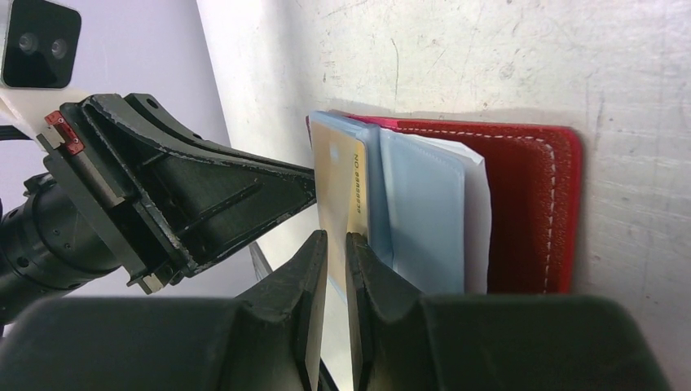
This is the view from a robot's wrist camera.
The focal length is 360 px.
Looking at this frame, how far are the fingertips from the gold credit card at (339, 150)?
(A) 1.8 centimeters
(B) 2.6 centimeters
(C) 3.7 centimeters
C
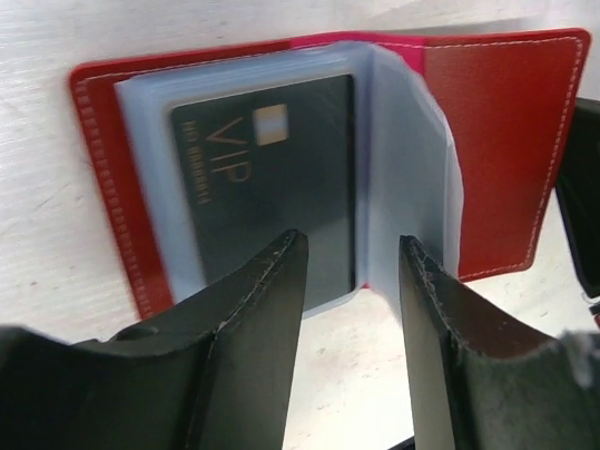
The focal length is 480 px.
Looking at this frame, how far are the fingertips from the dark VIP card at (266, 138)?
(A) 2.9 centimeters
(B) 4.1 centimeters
B
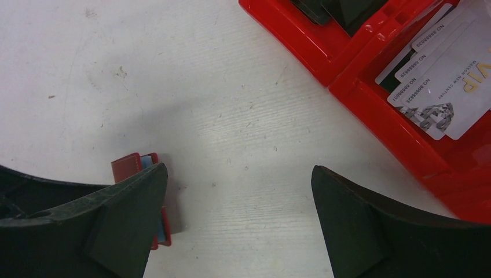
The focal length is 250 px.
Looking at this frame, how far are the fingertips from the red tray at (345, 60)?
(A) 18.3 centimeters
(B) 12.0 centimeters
B
